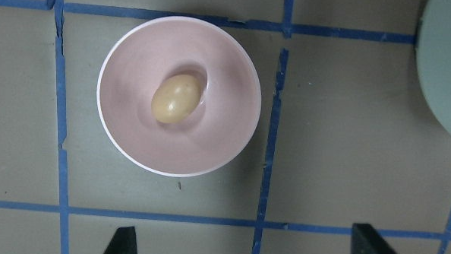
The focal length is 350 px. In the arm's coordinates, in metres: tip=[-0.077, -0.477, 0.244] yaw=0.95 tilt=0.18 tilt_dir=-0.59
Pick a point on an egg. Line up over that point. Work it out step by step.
Egg: at (177, 97)
Going straight down, the gripper lands at: (224, 104)
Offset right in the image ~ -0.048 m
Offset up in the image ~ 0.014 m
Image right, in the arm's axes = (cos(yaw), sin(yaw)) = (cos(0.95), sin(0.95)) = (0.582, 0.813)
Image up, in the arm's axes = (-sin(yaw), cos(yaw)) = (-0.813, 0.582)
Move = offset right * image right + offset up * image up = -0.048 * (0.582, 0.813) + 0.014 * (-0.813, 0.582) = (-0.039, -0.031) m
Goal = tip + move = (-0.077, -0.477) + (-0.039, -0.031) = (-0.116, -0.508) m
Length of the move = sqrt((-0.039)**2 + (-0.031)**2) = 0.050 m
Lined up already (within 0.02 m)? 0.050 >= 0.02, so no
